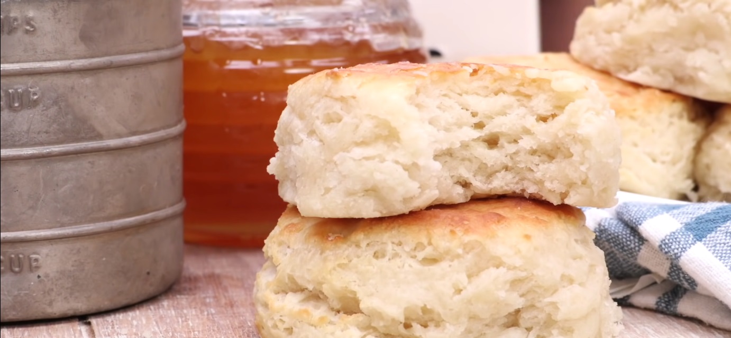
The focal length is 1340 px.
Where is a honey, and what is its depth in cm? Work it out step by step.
Location: (247, 125)
Edge pixels: (188, 241), (302, 28)
Apparent size = sqrt((302 - 188)^2 + (241 - 28)^2) = 242 px
Actual size: about 6.8 cm
Distance from the camera = focal length * actual size / apparent size = 1340 * 6.8 / 242 = 37.7 cm
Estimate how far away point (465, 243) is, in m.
0.267
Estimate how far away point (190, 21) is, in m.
0.378
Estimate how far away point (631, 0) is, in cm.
35.1
